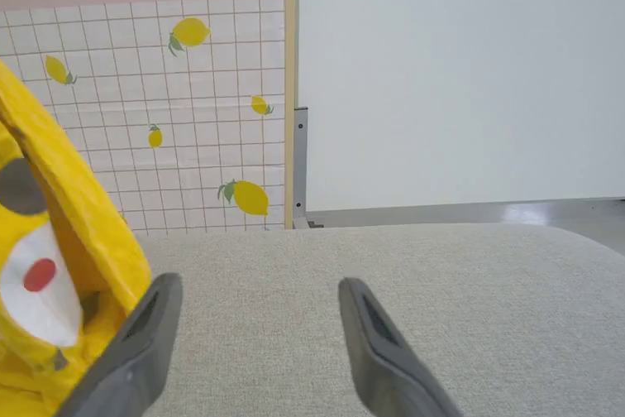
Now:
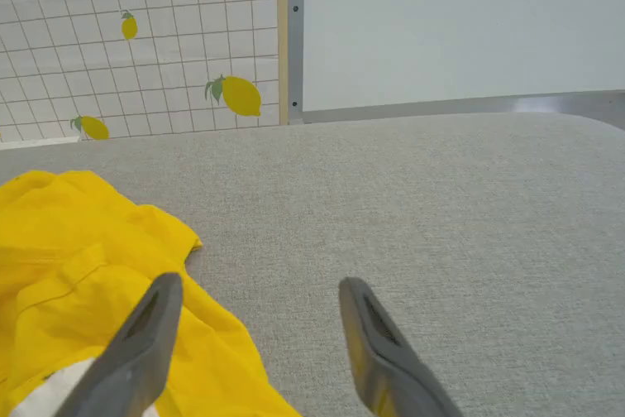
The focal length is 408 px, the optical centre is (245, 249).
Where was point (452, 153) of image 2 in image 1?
[437, 260]
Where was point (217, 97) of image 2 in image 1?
[229, 197]
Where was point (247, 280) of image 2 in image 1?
[257, 369]
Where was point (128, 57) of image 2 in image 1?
[152, 162]
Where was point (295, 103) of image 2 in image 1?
[299, 204]
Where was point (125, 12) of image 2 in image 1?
[152, 126]
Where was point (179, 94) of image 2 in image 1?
[195, 194]
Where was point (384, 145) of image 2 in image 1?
[378, 250]
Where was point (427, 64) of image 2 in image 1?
[419, 173]
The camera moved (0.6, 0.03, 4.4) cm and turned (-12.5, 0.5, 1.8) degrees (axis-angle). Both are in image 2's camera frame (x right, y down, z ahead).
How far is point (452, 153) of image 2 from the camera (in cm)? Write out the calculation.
Match in image 1: (437, 260)
Lens distortion: small
Corrected for the turn = (437, 260) rotated by (12.5, -0.5, -1.8) degrees = (435, 164)
Parallax in x = 435 - 452 = -17 px
Pixels from centre = 435 - 245 = 190 px
Depth = (focal length * move right - pixels from centre * move ahead) / parallax = (408 * 0.6 - 190 * 4.4) / (-17) = (244.8 - 836) / (-17) = -591.2 / (-17) = 34.8 cm
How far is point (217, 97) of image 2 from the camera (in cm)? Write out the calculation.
Match in image 1: (229, 197)
Lens distortion: small
Corrected for the turn = (229, 197) rotated by (12.5, -0.5, -1.8) degrees = (221, 103)
Parallax in y = 103 - 97 = 6 px, too small to triangulate
Estimated depth ~ 88.5 cm
